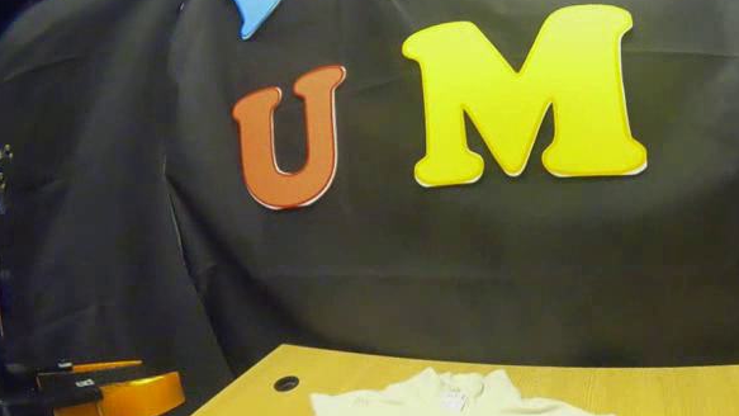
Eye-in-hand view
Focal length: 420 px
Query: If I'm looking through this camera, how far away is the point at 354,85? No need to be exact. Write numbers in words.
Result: Seventy-five centimetres.
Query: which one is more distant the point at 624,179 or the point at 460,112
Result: The point at 460,112.
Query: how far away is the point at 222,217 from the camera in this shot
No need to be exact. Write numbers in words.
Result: One hundred two centimetres.
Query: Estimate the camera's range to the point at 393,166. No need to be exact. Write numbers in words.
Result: Seventy-two centimetres.
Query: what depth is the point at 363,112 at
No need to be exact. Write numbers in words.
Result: Seventy-four centimetres.
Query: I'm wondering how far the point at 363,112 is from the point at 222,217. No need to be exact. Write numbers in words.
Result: Fifty centimetres.
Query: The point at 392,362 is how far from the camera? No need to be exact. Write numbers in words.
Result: Seventy-six centimetres.
